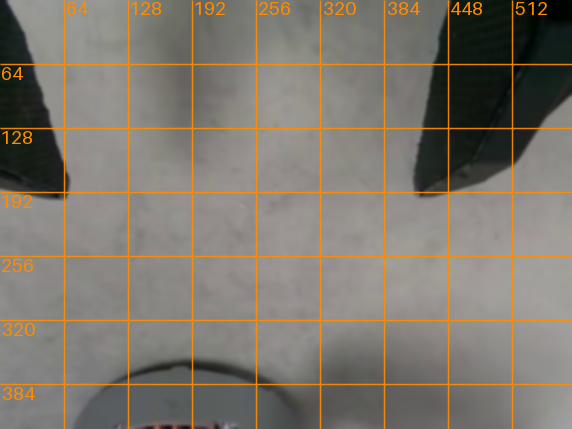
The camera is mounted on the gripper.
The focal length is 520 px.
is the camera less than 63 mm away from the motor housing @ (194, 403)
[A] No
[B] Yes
A
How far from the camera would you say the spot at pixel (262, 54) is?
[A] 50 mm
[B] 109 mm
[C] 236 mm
B
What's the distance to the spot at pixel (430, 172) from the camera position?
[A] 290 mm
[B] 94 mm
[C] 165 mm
B
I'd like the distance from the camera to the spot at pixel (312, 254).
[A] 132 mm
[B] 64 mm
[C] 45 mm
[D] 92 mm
A
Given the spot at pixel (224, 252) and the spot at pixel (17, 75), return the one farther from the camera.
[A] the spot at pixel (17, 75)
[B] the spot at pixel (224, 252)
B
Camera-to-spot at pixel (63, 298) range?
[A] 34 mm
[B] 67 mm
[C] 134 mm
C
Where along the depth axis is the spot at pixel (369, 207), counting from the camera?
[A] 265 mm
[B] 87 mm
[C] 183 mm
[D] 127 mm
D
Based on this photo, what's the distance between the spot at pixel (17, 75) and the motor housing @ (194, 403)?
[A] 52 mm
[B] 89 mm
B
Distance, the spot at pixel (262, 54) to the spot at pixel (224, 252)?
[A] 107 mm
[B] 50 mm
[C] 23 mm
B
